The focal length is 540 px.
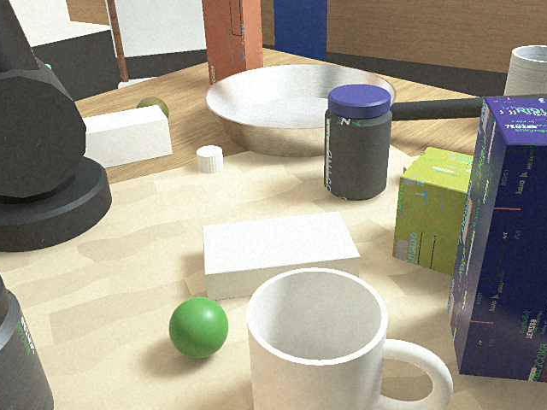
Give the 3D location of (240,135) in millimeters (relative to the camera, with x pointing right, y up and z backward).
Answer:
(-38, 80, -619)

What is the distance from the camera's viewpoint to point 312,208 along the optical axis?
0.52m

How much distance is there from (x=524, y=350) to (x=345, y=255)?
13.7 centimetres

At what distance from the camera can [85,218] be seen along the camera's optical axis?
19.29 inches

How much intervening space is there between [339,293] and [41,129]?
0.932 ft

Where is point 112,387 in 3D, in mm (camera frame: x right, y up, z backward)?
(-103, -117, -343)

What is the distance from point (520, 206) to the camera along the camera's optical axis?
0.901 feet

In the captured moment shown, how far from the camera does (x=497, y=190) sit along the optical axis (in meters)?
0.27

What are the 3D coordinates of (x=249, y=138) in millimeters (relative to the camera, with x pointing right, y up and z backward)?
(-28, 76, -613)

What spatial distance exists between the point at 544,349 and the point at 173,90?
663 mm

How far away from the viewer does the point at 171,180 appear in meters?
0.58

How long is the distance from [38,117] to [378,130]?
0.29m

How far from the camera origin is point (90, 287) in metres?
0.43

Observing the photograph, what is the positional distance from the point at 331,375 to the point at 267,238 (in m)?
0.19

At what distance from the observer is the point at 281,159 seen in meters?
0.61

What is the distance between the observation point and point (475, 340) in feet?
1.07

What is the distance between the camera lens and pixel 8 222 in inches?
17.96

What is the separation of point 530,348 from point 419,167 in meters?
0.16
